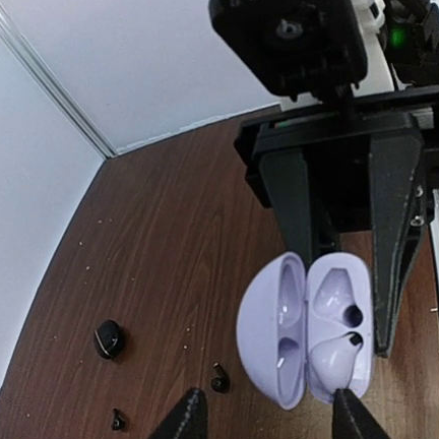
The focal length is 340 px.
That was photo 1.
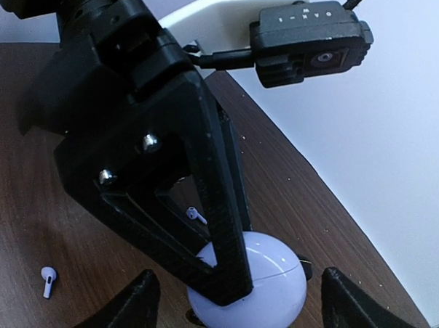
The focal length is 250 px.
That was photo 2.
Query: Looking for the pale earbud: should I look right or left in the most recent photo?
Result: Left.
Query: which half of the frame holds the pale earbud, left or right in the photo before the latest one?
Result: Right.
